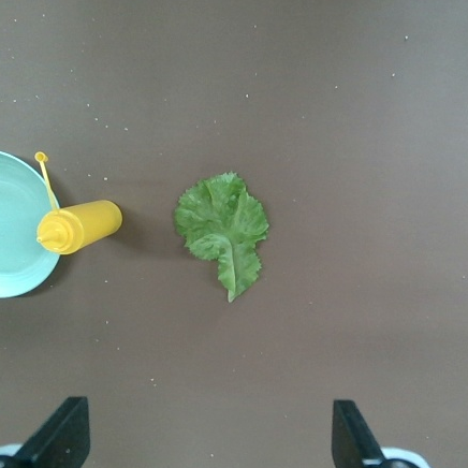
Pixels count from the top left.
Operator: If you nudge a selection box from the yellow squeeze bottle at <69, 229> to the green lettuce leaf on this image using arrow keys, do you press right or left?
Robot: right
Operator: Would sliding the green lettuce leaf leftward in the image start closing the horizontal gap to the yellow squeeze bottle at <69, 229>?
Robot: yes
